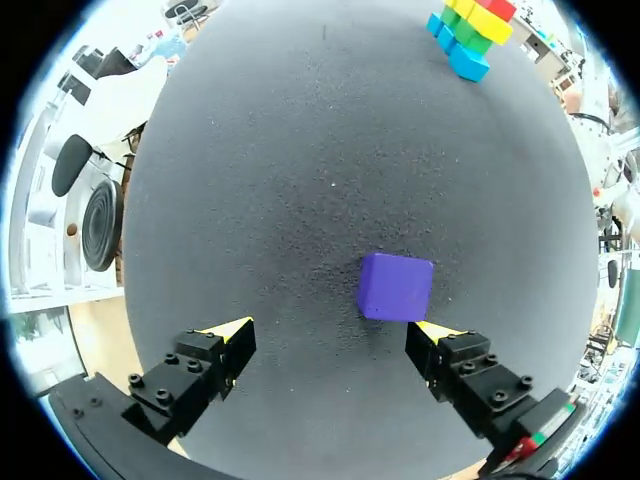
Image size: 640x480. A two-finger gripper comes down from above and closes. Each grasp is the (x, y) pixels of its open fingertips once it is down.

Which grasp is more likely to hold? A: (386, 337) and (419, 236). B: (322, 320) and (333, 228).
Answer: A

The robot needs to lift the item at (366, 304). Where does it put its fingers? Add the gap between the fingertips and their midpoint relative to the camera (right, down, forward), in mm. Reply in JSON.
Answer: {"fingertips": [[328, 272], [438, 292]], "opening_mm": 69, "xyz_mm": [33, 22, 116]}

